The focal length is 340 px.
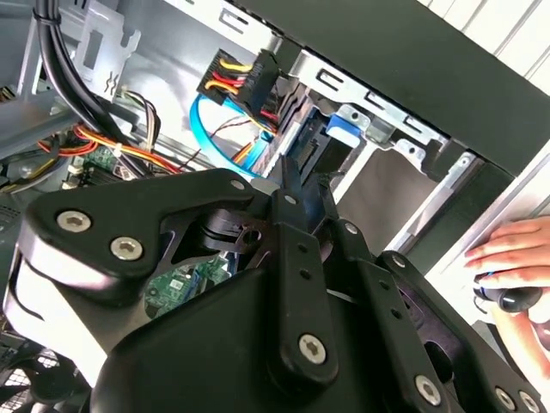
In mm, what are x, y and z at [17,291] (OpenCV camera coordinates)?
(-57, 19, 75)

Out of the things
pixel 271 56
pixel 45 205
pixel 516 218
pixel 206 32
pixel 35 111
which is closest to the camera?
pixel 45 205

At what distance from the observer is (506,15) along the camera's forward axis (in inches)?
11.36

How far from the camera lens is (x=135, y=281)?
6.7cm

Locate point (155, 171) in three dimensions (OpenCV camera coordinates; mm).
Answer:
(-102, -28, 293)

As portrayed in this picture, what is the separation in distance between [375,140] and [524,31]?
23.9cm

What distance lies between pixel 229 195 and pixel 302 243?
2.8 cm

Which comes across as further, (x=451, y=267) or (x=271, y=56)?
(x=451, y=267)

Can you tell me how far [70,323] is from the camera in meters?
0.065

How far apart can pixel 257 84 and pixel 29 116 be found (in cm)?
17.9

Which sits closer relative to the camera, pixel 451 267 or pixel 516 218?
pixel 516 218

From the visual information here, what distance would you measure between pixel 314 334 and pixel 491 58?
0.141m

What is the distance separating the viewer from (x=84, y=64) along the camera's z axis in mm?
244

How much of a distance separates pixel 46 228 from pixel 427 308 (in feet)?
0.331

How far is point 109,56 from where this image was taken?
24.2 centimetres

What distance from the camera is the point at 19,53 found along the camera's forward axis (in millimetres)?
257

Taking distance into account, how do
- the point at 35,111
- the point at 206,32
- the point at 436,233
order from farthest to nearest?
1. the point at 206,32
2. the point at 35,111
3. the point at 436,233

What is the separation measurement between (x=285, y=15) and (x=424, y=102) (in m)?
0.070

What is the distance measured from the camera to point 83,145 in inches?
11.43

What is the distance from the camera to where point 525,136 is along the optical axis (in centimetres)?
15.5

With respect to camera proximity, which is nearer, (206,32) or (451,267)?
(206,32)

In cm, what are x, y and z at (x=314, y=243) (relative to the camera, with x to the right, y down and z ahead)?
(1.2, 1.1, 9.7)

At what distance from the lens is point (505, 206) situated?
369 millimetres
